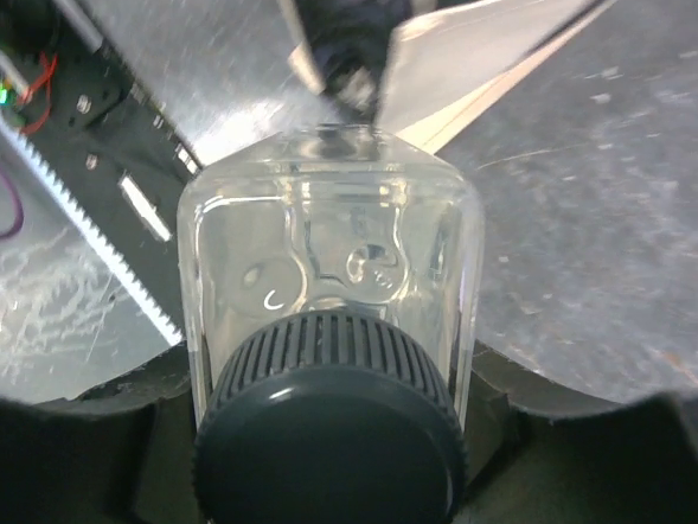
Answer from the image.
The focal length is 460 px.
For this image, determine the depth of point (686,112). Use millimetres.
449mm

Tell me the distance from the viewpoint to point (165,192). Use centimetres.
44.4cm

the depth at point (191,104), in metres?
0.436m

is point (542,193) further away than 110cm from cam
no

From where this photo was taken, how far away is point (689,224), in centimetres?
46.4cm

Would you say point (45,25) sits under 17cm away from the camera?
no

